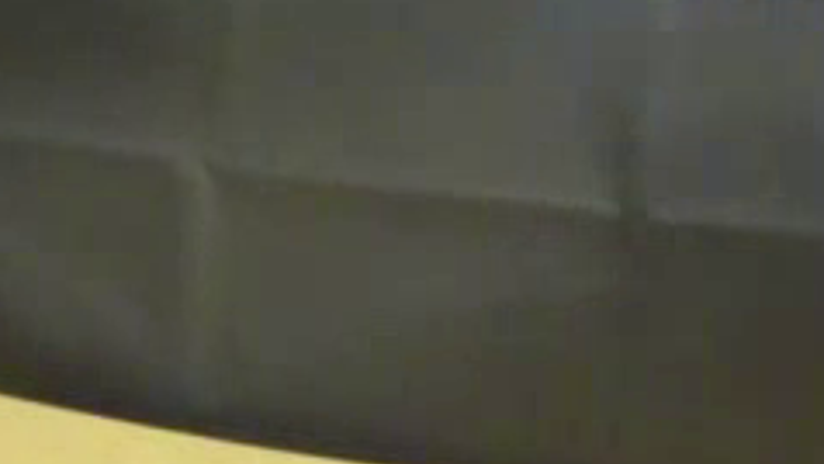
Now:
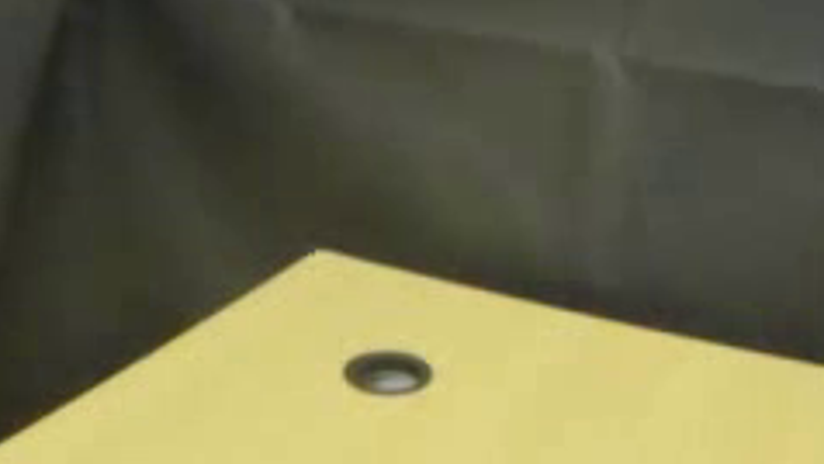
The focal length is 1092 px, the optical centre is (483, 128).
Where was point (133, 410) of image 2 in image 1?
out of view
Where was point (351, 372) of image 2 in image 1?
out of view
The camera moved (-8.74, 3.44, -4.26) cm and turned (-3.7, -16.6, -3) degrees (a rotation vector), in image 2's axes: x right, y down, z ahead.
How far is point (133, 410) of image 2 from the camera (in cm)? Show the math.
In image 1: out of view, so can't triangulate
Estimated depth: about 67.2 cm
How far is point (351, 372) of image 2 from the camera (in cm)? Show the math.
In image 1: out of view, so can't triangulate
Estimated depth: about 75.6 cm
